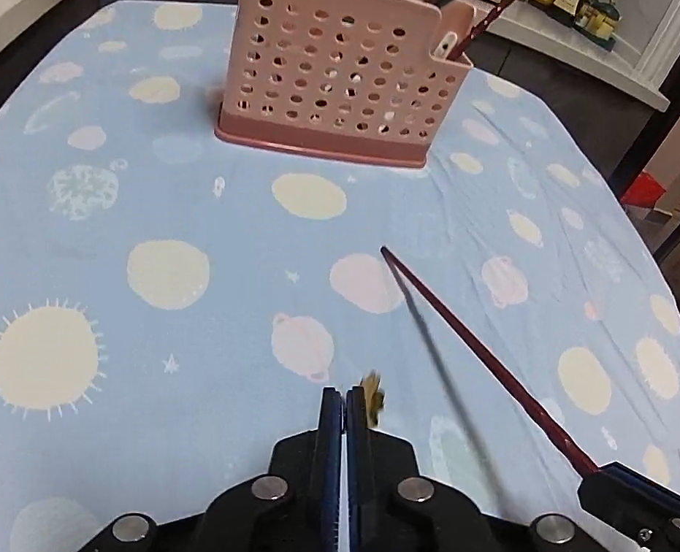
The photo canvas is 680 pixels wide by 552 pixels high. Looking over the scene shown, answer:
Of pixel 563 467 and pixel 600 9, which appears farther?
pixel 600 9

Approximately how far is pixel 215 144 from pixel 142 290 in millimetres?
146

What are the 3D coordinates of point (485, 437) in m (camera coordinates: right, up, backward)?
(0.081, -0.090, -0.231)

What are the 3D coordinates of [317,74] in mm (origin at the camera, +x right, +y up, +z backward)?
(-16, 145, -299)

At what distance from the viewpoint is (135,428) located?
0.602 feet

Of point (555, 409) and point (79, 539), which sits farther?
point (555, 409)

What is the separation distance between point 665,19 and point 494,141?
3.171 ft

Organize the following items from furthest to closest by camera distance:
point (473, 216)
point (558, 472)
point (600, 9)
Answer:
point (600, 9) → point (473, 216) → point (558, 472)

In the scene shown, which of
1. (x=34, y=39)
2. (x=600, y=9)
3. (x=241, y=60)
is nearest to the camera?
(x=241, y=60)

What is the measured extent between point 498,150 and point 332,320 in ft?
1.017

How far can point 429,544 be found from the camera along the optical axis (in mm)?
66

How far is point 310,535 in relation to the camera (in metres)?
0.070

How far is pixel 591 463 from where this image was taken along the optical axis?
0.518 feet

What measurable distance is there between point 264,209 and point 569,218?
11.97 inches

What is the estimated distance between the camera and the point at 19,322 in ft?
0.636

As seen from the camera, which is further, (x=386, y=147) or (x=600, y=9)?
(x=600, y=9)

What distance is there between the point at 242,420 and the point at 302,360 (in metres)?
0.047

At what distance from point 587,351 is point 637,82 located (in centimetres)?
93.5

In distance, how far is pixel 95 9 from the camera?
0.586 metres

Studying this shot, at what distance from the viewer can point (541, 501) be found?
0.211 meters

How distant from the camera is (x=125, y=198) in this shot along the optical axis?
0.266 meters

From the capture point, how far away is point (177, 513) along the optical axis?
0.165 m

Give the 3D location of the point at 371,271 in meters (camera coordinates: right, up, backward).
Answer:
(0.020, 0.003, -0.286)
